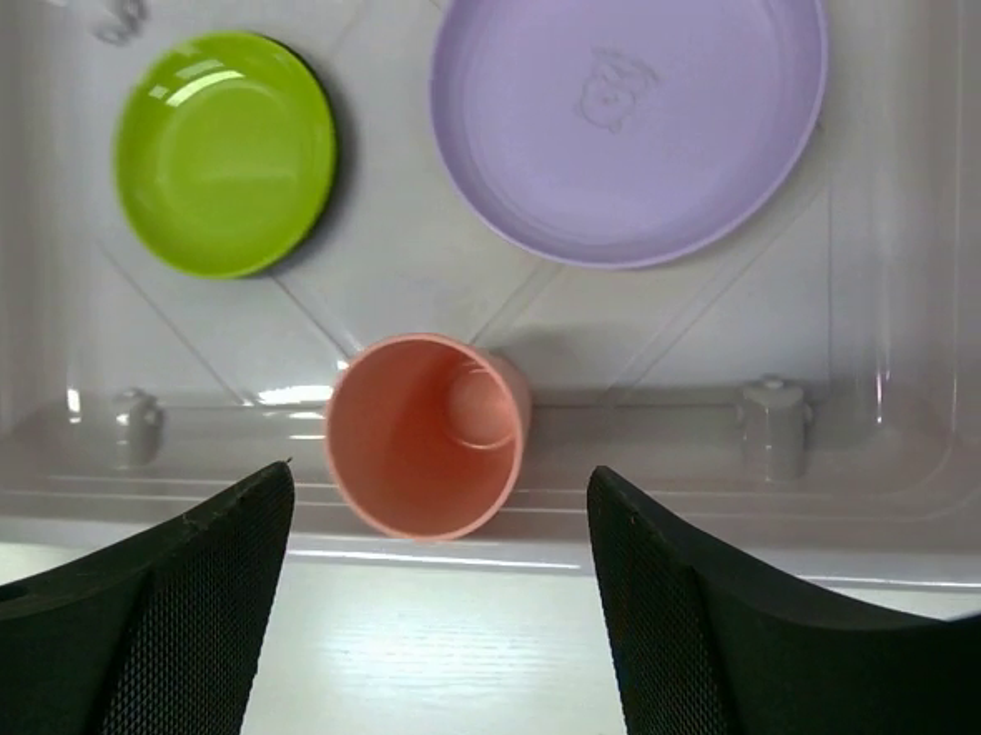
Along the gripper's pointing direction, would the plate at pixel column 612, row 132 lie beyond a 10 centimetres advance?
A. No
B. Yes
B
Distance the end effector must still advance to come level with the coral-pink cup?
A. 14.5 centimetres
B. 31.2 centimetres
A
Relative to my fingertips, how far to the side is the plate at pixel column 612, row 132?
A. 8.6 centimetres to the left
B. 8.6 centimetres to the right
B
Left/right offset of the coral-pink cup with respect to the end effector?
1.5 centimetres to the left
